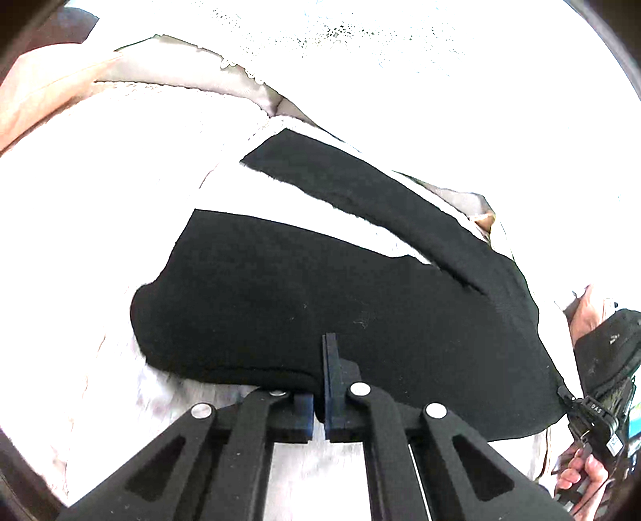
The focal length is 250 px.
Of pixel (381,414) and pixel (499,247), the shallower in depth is pixel (381,414).
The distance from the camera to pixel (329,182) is 29.1 centimeters.
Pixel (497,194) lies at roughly 44.0 centimeters from the camera.
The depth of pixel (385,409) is 6.8 centimeters.
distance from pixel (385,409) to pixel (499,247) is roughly 58.4 centimeters
